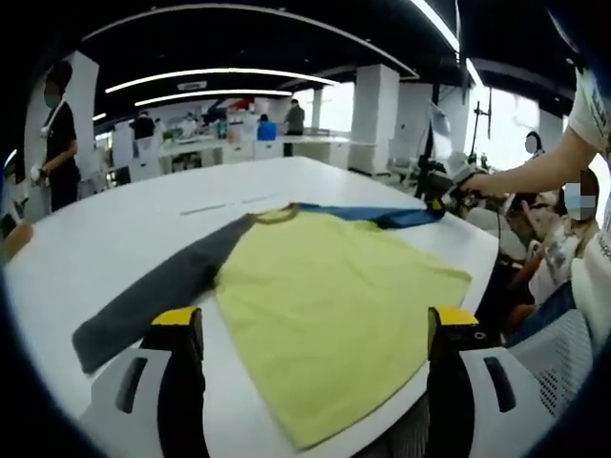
Guess how far the point at (191,80) is from the lens. (Unit: cm)
380.1
If I'm looking through this camera, how far away is the point at (266,367)? (Unit: cm)
16.5
hey which is further back, the point at (182,327) or the point at (313,393)
point at (313,393)
Which is further off, the point at (368,130) or the point at (206,328)?
point at (368,130)
